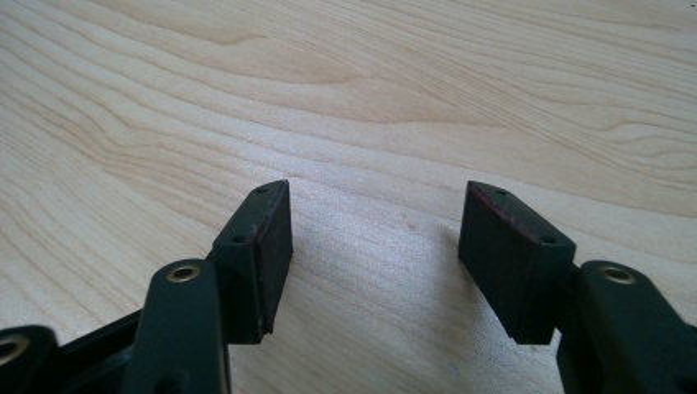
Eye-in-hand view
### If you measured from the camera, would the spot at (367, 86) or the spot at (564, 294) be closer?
spot at (564, 294)

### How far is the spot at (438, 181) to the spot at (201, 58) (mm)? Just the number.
115

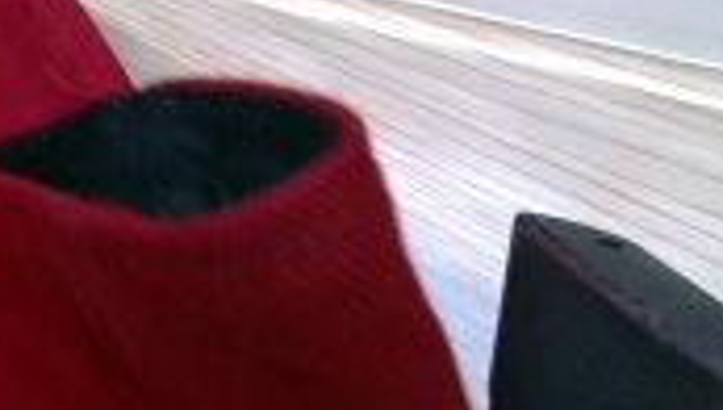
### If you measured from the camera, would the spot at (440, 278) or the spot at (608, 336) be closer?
spot at (608, 336)

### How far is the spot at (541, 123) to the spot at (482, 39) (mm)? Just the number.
22

